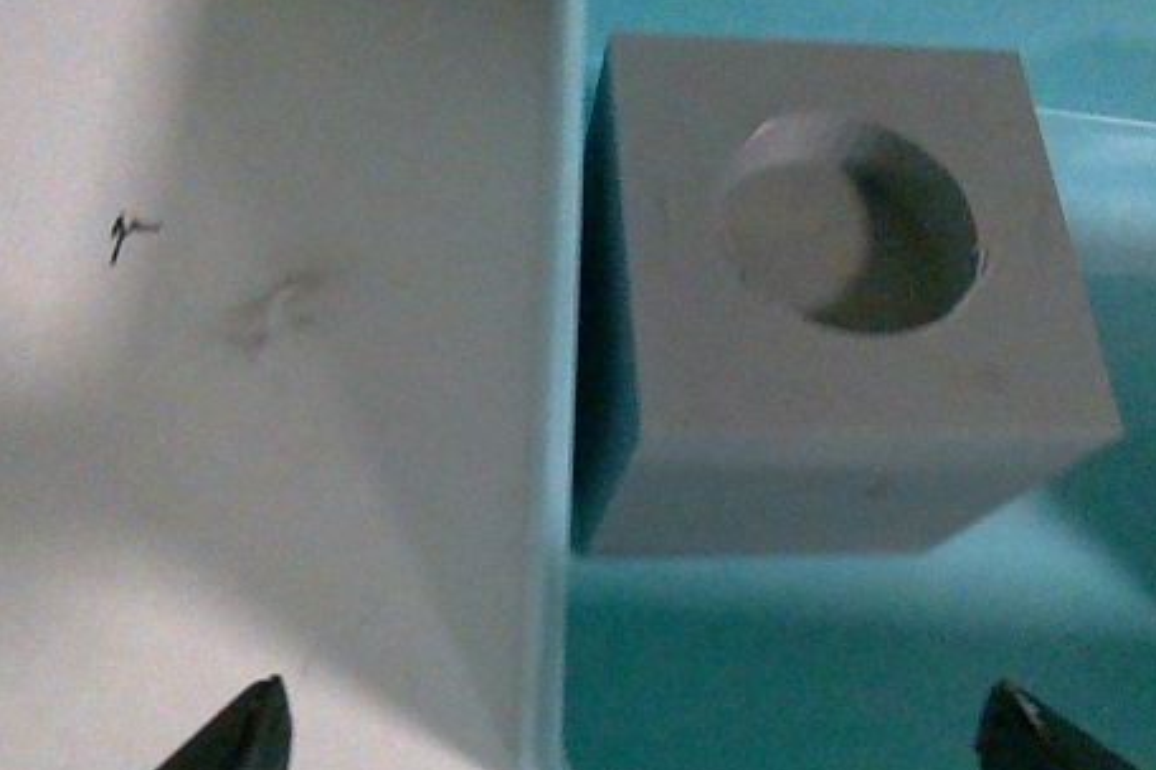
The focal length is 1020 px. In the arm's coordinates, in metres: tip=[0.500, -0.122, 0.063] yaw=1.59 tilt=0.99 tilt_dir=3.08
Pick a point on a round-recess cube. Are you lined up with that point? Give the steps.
Round-recess cube: pixel (837, 338)
Where the gripper would land if lowered straight down: (546, 764)
Error right in the picture ≈ 0.057 m
Error up in the picture ≈ 0.082 m
Picture right, in the arm's axes = (cos(yaw), sin(yaw)) = (cos(1.59), sin(1.59)) = (-0.019, 1.000)
Picture up, in the arm's axes = (-sin(yaw), cos(yaw)) = (-1.000, -0.019)
Move = error right · picture right + error up · picture up = 0.057 · (-0.019, 1.000) + 0.082 · (-1.000, -0.019) = (-0.083, 0.055) m
New position = tip + move = (0.500, -0.122) + (-0.083, 0.055) = (0.417, -0.067) m
Distance to move = √((-0.083)² + 0.055²) = 0.100 m
Lined up (within 0.02 m)? 0.100 ≥ 0.02, so no
